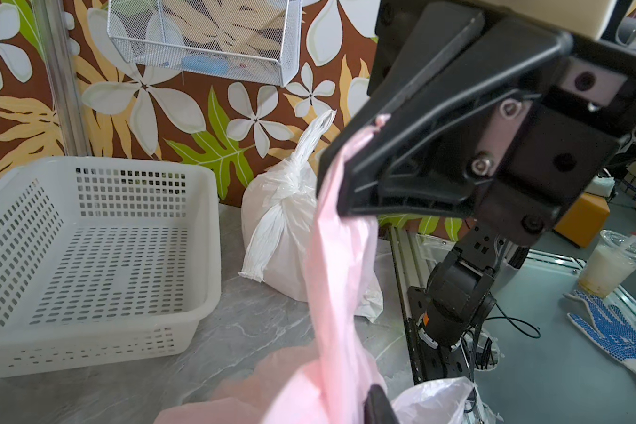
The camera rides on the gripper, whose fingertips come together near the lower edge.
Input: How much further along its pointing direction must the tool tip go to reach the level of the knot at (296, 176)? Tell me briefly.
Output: Looks like 43.5cm.
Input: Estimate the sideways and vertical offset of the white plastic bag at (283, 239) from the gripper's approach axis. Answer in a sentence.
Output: Go 8.0cm to the left and 14.3cm down.
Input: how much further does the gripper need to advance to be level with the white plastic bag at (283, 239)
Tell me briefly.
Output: Roughly 35.1cm.
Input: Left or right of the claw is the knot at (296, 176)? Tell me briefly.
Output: Easy: left.
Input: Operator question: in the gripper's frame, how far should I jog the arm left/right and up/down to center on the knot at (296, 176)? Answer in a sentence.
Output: Move 6.7cm to the left and 7.8cm down.
